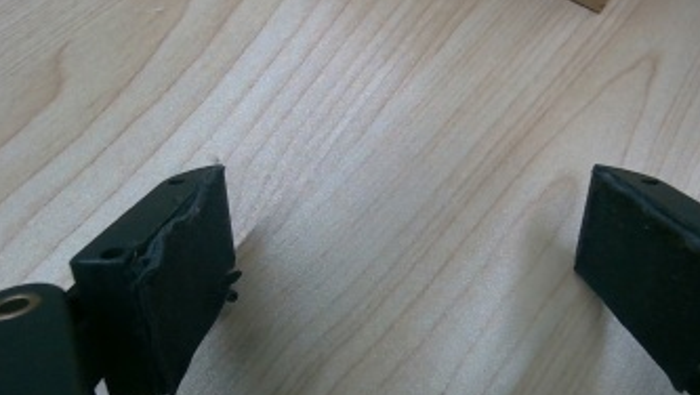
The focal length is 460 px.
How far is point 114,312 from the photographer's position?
60 mm

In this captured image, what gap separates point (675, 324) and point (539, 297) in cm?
3.3

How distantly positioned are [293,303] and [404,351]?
25 millimetres

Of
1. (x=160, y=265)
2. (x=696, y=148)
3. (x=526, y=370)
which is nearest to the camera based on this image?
(x=160, y=265)

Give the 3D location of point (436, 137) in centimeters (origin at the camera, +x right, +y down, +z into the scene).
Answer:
(2.2, -1.5, 11.4)

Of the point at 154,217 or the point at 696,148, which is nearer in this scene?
the point at 154,217

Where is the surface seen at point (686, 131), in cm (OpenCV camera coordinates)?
(8.6, -1.7, 11.2)

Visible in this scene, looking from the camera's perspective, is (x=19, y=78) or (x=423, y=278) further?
(x=19, y=78)

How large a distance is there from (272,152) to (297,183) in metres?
0.011

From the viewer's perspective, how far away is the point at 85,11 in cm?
13.8

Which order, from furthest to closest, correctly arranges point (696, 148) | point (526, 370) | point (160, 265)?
1. point (696, 148)
2. point (526, 370)
3. point (160, 265)

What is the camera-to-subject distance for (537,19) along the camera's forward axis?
0.130 metres

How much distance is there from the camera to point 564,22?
0.129 m

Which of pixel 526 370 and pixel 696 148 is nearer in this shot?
pixel 526 370

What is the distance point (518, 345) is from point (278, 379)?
49 mm

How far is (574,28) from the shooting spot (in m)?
0.128

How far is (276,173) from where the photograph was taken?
4.38 inches

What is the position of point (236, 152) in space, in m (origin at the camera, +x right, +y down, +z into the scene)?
(-0.028, -0.011, 0.114)

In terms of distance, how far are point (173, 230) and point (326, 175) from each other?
0.154 feet

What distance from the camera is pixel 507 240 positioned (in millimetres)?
101

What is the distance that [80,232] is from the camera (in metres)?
0.107

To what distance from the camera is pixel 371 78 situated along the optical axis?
4.82 inches
